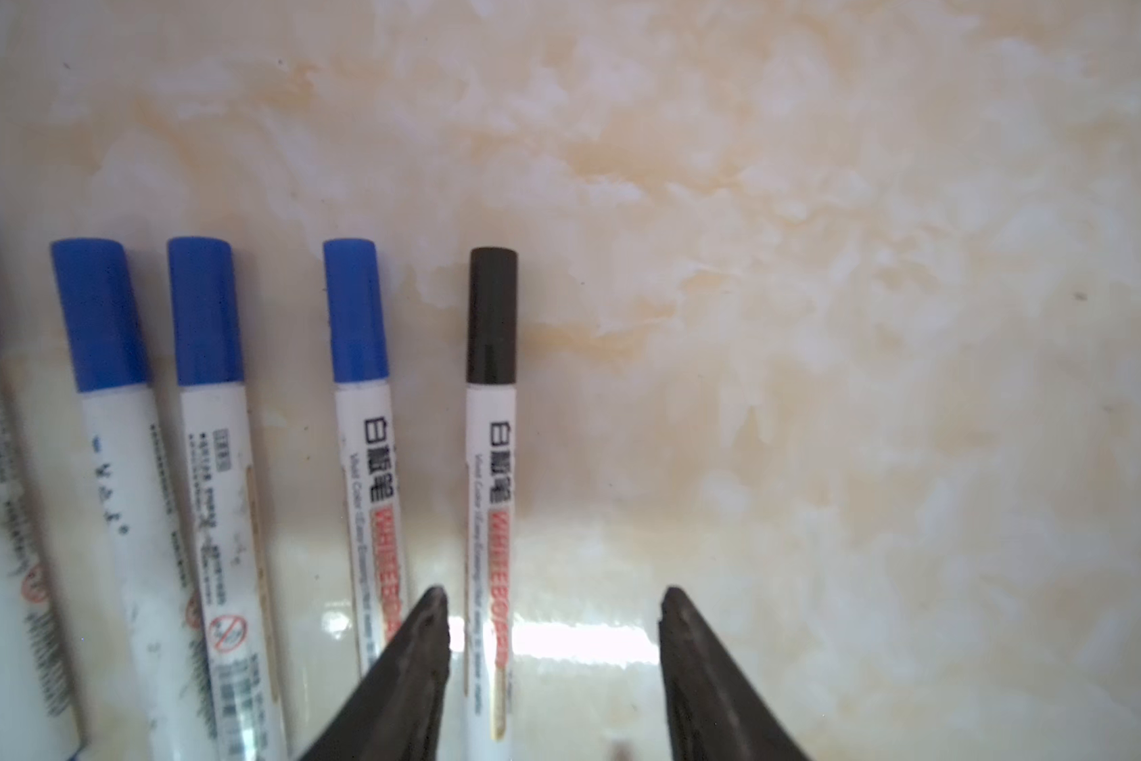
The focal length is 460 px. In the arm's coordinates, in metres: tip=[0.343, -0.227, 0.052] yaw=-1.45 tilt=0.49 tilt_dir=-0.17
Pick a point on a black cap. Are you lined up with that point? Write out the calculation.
Black cap: at (492, 315)
Going straight down, the gripper lands at: (525, 537)
Error right in the image ≈ -0.011 m
Error up in the image ≈ 0.061 m
Image right, in the arm's axes = (cos(yaw), sin(yaw)) = (cos(-1.45), sin(-1.45)) = (0.121, -0.993)
Image up, in the arm's axes = (-sin(yaw), cos(yaw)) = (0.993, 0.121)
Move = error right × image right + error up × image up = -0.011 × (0.121, -0.993) + 0.061 × (0.993, 0.121) = (0.059, 0.018) m
Target = tip + move = (0.343, -0.227) + (0.059, 0.018) = (0.402, -0.209) m
Distance to move = √(0.059² + 0.018²) = 0.062 m
Lined up (within 0.02 m)? 0.062 ≥ 0.02, so no
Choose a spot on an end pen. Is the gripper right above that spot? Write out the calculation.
End pen: at (489, 484)
Going straight down, the gripper lands at: (525, 537)
Error right in the image ≈ -0.011 m
Error up in the image ≈ 0.018 m
Image right, in the arm's axes = (cos(yaw), sin(yaw)) = (cos(-1.45), sin(-1.45)) = (0.121, -0.993)
Image up, in the arm's axes = (-sin(yaw), cos(yaw)) = (0.993, 0.121)
Move = error right × image right + error up × image up = -0.011 × (0.121, -0.993) + 0.018 × (0.993, 0.121) = (0.017, 0.013) m
Target = tip + move = (0.343, -0.227) + (0.017, 0.013) = (0.360, -0.214) m
Distance to move = √(0.017² + 0.013²) = 0.021 m
Lined up (within 0.02 m)? 0.021 ≥ 0.02, so no
